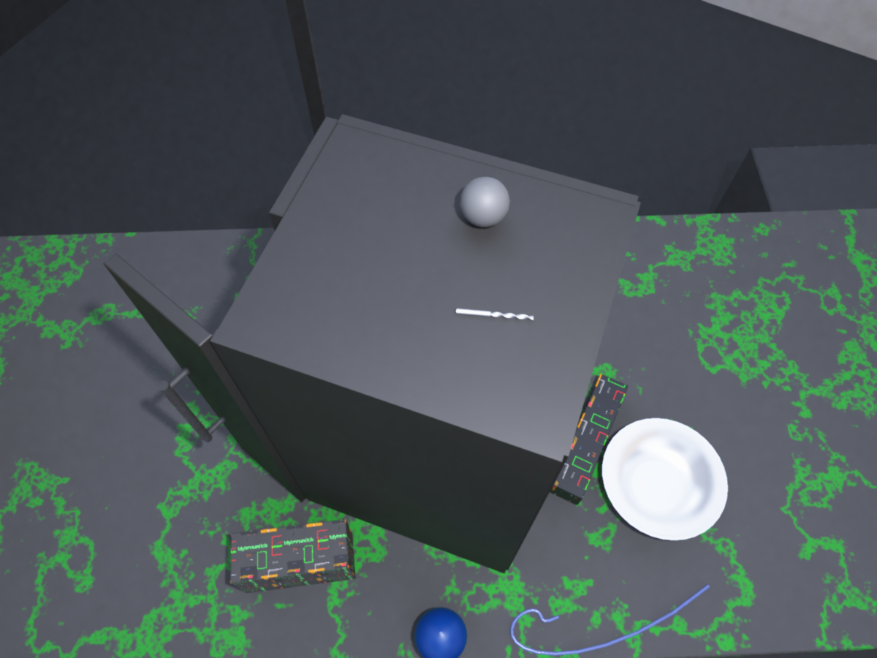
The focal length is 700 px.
How far back from the surface at column 563, row 561 is the surface at column 795, row 94 along the optical axis?
Answer:
1.725 m.
How far back from the ball near column 441, row 634 is the bowl near column 664, row 479 along the optical axis?
Answer:
0.157 m.
How far back from the surface at column 707, row 485 is the surface at column 767, row 110 along the optical axis?
Answer:
1.653 m.
How far back from the surface at column 347, row 333 is the surface at column 259, row 469 along the optical axis?
Answer:
0.454 m.
What's the distance from my viewpoint to the surface at column 726, row 558?
Answer:
0.967 m.
